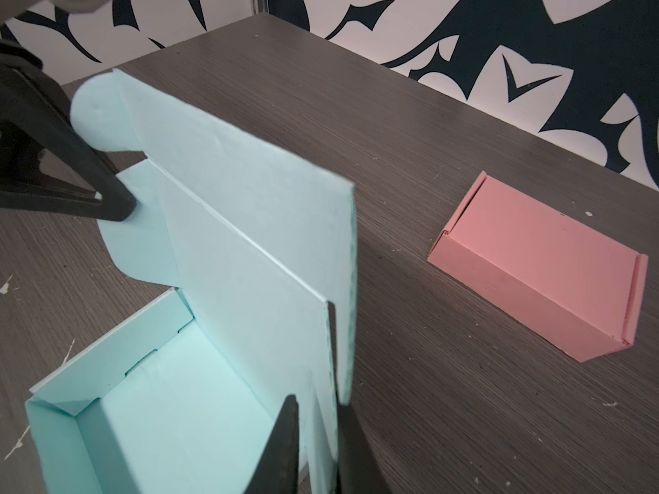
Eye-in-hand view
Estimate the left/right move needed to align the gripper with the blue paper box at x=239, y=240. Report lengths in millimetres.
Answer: 31 millimetres left, approximately.
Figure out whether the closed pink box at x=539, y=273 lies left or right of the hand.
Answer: From what I can see, right.
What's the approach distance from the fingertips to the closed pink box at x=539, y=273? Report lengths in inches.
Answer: 5.5 inches forward.
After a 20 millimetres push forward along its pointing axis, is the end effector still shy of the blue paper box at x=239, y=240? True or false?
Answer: True.
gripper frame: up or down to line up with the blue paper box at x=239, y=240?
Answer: Move the gripper up.
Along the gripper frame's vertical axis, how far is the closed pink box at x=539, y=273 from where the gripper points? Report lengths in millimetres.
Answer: Shift 33 millimetres down.
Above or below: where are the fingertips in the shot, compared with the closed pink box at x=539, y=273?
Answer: The fingertips appear below the closed pink box at x=539, y=273 in the shot.
